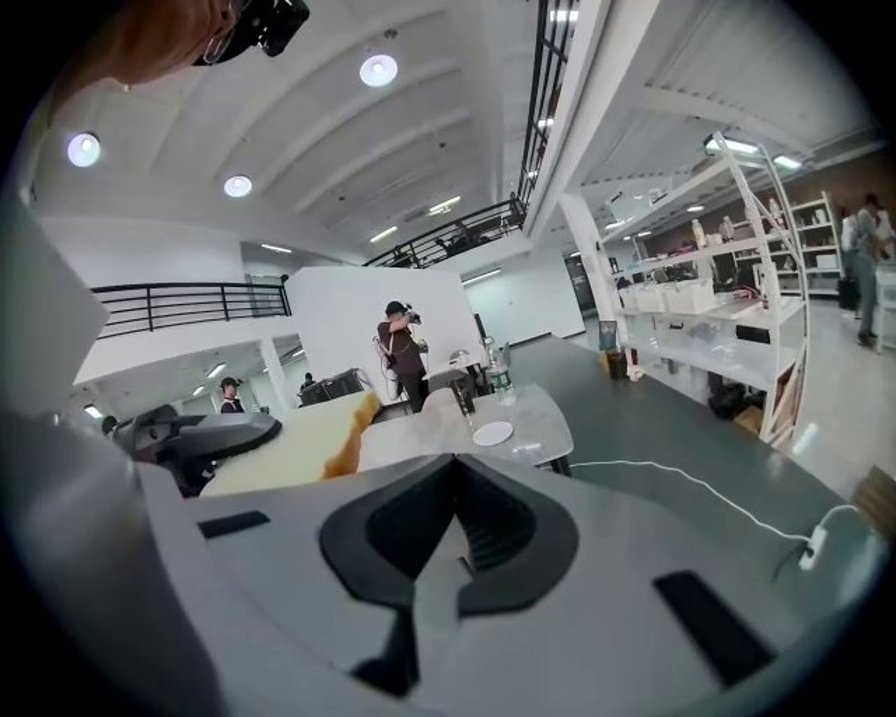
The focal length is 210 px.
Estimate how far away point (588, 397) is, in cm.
202.2
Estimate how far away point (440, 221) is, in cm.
526.1
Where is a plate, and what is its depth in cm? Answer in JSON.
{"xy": [492, 434], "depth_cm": 72.7}
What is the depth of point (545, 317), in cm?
516.9
